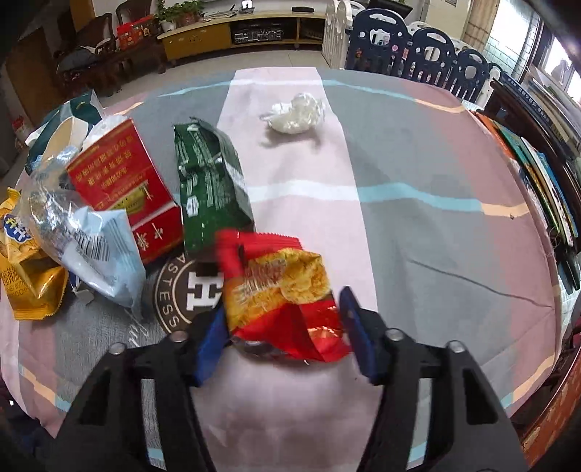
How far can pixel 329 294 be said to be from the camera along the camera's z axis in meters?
0.111

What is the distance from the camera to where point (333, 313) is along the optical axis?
109 mm

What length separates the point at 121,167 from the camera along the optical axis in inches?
4.13

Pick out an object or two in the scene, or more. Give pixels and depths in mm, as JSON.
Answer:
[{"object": "red snack bag", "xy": [279, 290], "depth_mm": 105}]

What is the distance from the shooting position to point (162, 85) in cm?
127.8

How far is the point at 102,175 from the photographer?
0.099 m

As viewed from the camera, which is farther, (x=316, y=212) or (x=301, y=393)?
(x=316, y=212)

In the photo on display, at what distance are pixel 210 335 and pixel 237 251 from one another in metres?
0.044

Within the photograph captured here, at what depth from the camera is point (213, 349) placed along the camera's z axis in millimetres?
79

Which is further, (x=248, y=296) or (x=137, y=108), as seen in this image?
(x=137, y=108)

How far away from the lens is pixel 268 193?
170mm

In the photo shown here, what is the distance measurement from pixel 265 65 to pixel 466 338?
1843 millimetres

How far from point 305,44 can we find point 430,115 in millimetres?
2071

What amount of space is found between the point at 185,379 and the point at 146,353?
0.070 feet

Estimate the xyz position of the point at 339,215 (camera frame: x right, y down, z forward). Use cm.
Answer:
(3.8, -1.5, 16.2)

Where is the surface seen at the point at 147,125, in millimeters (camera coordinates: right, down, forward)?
(-183, -144, 223)

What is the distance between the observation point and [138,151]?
10.9 centimetres

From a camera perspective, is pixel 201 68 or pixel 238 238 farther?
pixel 201 68
